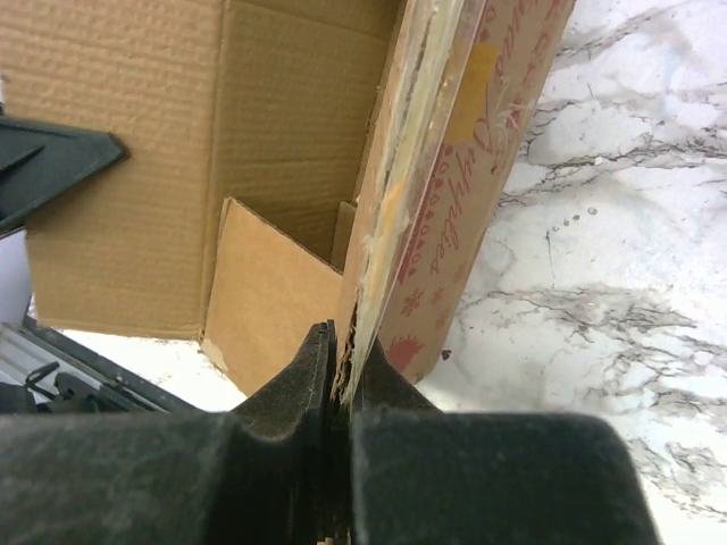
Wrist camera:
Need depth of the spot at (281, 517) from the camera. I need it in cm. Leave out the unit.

6.2

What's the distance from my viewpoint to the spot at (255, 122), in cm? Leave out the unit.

27.1

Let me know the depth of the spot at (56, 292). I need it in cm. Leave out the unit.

26.8

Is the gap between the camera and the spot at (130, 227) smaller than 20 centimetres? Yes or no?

no

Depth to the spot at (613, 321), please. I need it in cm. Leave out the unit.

31.0

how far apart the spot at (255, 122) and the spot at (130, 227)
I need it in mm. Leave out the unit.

97

